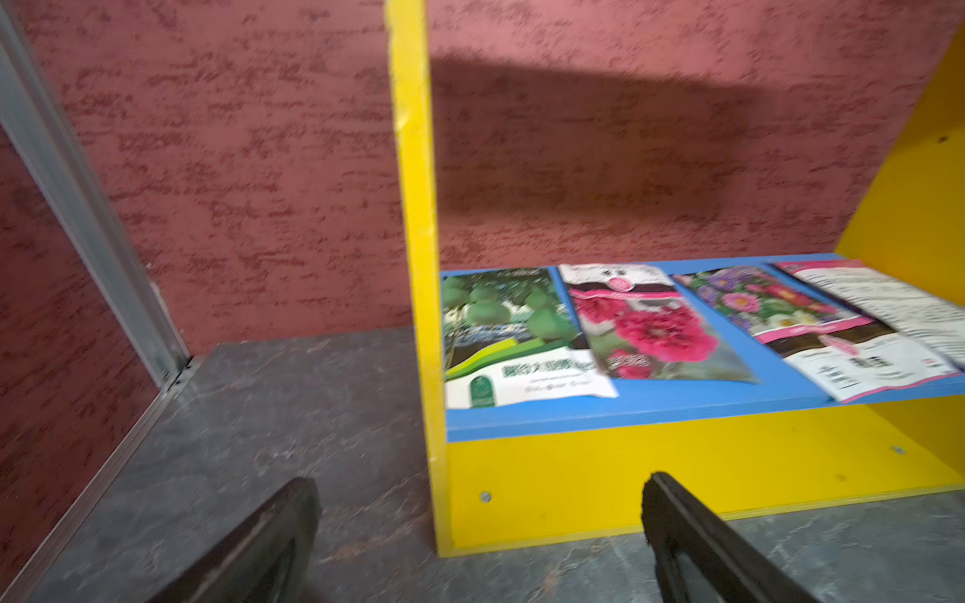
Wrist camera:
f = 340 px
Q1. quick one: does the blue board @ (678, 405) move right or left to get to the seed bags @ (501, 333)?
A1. left

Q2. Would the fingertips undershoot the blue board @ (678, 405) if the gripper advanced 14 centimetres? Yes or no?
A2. no

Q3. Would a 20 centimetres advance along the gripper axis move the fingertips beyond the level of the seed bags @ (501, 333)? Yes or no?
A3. yes

